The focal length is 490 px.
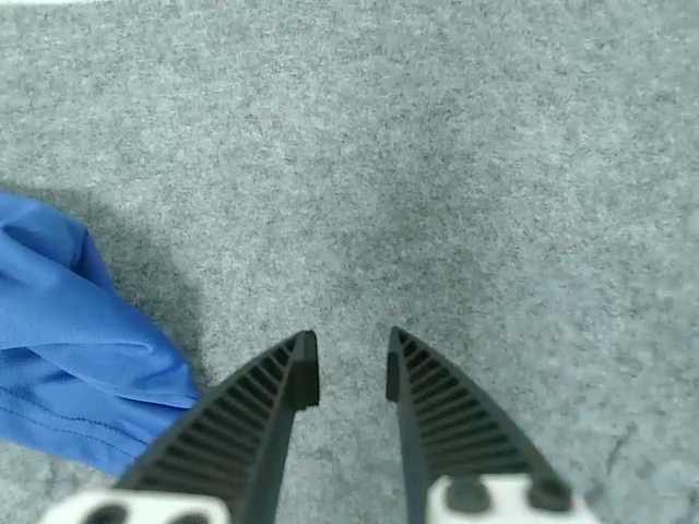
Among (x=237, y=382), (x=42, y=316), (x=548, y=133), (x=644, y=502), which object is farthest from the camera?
(x=548, y=133)

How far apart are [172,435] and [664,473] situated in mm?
237

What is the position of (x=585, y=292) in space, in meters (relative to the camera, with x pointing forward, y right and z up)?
(0.246, 0.118, -0.014)

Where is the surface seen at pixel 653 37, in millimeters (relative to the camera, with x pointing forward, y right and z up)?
(278, 172, 127)

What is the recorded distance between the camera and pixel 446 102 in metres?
0.265

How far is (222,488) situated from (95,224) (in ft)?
0.661

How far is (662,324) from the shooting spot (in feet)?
0.802

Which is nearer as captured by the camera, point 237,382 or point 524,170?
point 237,382

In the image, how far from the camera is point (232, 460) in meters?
0.087

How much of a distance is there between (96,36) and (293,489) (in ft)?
0.827

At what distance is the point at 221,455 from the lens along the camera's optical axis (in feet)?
0.288

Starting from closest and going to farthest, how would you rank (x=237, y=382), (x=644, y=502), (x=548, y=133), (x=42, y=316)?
(x=237, y=382) < (x=42, y=316) < (x=644, y=502) < (x=548, y=133)

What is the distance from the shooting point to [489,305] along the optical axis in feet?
0.798

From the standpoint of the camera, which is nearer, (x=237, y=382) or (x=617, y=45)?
(x=237, y=382)

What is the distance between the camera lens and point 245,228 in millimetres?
246

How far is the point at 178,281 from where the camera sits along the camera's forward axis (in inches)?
9.44

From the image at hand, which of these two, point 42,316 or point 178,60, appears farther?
point 178,60

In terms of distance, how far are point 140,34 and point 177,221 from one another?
0.351ft

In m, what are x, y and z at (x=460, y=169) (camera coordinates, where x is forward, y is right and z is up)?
(0.257, 0.058, 0.049)

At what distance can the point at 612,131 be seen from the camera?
265mm

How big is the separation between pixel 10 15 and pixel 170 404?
0.228 metres

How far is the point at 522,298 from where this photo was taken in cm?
24.5

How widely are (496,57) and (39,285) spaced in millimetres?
246
